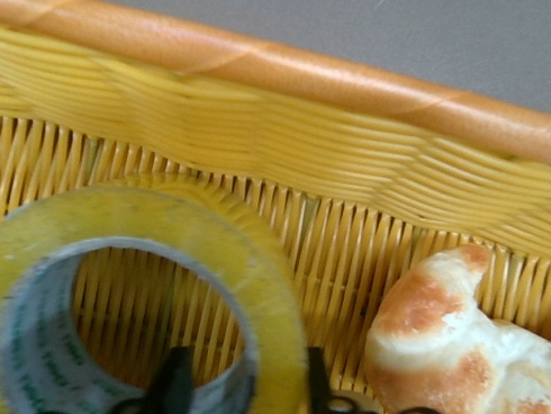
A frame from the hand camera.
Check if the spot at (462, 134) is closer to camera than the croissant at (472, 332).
yes
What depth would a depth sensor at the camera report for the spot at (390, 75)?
10.2 cm
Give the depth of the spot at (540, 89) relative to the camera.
17.1 cm
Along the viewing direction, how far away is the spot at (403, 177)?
13.7 cm
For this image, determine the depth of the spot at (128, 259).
17.7 cm
